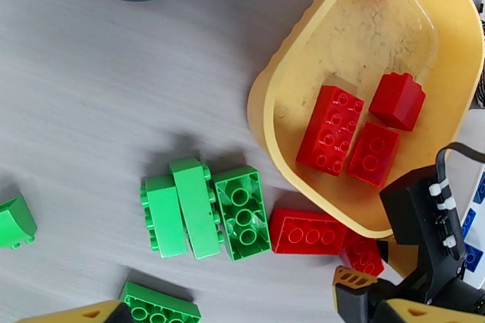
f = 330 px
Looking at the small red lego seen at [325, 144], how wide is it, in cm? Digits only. 3.6
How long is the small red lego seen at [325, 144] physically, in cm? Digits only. 6.3
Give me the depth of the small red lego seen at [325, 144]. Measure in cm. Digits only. 23.3
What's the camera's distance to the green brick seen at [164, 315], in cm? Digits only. 22.5
